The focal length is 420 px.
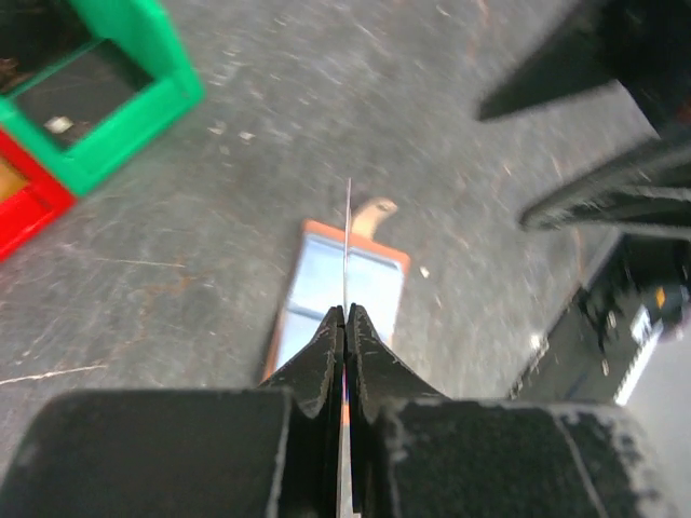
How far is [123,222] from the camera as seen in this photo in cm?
31.8

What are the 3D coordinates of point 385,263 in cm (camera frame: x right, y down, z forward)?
(3.1, 0.3, 38.3)

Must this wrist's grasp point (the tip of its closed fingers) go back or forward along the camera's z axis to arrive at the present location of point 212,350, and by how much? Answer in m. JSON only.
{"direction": "forward", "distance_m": 0.181}

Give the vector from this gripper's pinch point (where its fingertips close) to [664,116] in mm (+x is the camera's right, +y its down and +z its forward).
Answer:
(148, -87, 46)

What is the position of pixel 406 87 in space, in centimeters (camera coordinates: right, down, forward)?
(5.5, -17.5, 42.8)

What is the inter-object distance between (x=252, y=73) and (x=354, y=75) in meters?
0.099

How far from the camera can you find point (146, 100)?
0.955 feet

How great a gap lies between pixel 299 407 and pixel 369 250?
34.5 centimetres

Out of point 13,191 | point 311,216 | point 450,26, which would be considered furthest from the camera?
point 450,26

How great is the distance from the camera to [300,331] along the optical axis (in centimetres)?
34.3

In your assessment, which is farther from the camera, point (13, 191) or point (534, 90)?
point (13, 191)

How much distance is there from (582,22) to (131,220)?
12.23 inches

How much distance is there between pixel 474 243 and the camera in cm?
43.3

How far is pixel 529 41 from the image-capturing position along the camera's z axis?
50.1 cm

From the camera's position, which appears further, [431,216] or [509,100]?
[431,216]

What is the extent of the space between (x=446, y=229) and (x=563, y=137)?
0.209 meters

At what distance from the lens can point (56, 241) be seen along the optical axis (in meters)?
0.301

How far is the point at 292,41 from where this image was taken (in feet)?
1.275

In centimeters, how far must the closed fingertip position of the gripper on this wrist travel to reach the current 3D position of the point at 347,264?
21.7

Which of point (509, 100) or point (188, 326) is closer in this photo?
point (509, 100)

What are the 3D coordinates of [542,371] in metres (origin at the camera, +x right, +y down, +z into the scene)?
(0.199, 0.116, 0.439)

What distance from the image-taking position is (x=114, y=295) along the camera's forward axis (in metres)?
0.310

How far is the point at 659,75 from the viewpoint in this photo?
0.192m

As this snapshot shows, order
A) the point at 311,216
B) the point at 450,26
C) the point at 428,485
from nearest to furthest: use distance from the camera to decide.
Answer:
the point at 428,485, the point at 311,216, the point at 450,26

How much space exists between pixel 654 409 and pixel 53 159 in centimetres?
63.7

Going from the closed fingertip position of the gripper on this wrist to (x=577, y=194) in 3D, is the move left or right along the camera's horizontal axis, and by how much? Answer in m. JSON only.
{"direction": "right", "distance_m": 0.091}
